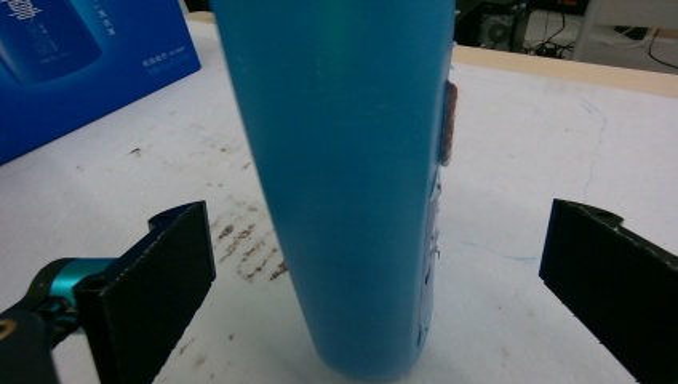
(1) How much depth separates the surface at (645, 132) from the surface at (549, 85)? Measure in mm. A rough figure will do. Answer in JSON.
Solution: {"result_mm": 56}
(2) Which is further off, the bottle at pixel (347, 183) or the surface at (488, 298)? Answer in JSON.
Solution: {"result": "surface at (488, 298)"}
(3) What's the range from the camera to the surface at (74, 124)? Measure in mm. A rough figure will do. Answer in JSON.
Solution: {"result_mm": 310}
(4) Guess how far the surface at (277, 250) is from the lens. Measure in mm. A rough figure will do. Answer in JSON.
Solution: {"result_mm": 188}
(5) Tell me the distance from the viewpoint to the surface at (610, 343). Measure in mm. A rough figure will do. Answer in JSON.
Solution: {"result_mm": 73}
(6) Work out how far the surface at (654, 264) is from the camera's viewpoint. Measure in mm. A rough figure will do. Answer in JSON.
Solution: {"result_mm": 64}
